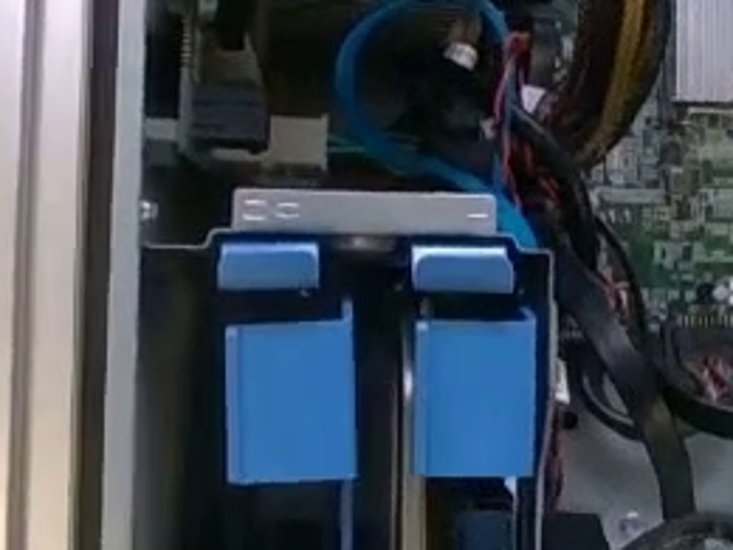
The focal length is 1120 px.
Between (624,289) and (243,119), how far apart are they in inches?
6.29

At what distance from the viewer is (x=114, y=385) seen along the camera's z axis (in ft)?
0.570

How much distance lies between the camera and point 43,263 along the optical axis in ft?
1.128

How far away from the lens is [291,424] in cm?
18.6

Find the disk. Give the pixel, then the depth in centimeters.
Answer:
(477,387), 18.7 centimeters

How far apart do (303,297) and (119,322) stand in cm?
3.1

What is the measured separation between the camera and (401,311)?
19.3cm

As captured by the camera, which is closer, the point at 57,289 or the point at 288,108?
the point at 288,108

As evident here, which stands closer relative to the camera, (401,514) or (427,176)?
(401,514)

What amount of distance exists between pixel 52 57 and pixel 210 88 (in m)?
0.161

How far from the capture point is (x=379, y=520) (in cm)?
20.1

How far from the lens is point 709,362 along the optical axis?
32.0 centimetres

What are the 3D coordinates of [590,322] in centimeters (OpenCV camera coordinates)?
(4.5, 1.0, 22.3)

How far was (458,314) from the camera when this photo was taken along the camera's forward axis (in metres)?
0.189

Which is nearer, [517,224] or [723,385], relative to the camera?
[517,224]

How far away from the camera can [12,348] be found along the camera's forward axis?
34.3cm

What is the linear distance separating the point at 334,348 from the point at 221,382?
0.114 ft

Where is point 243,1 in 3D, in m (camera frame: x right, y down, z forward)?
(-0.024, -0.054, 0.219)
